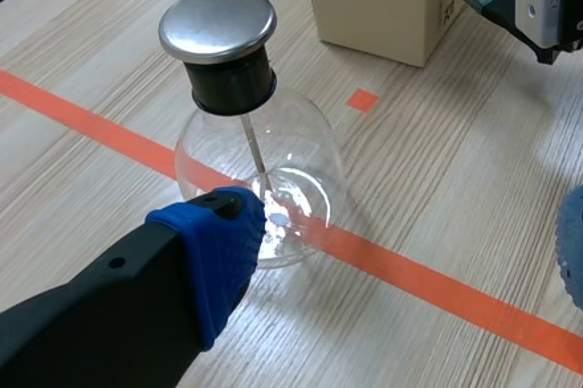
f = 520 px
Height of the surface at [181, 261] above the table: 20.2 centimeters.
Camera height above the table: 28.7 centimeters.
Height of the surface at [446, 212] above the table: 0.0 centimeters.
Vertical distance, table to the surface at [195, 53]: 15.2 centimeters.
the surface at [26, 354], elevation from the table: 22.4 centimeters.
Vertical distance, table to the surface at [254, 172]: 7.5 centimeters.
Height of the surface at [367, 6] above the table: 4.6 centimeters.
